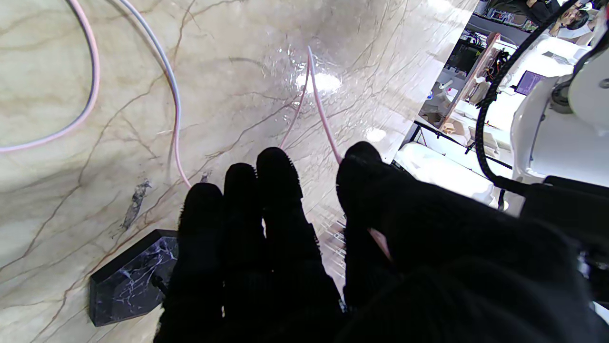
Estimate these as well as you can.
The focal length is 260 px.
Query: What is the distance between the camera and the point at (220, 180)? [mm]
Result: 244 millimeters
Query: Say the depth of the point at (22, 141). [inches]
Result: 4.6 inches
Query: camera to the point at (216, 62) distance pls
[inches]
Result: 6.9 inches
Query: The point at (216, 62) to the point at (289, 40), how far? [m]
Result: 0.073 meters
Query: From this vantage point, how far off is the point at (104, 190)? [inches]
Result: 6.4 inches
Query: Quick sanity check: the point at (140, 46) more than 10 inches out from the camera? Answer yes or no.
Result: No
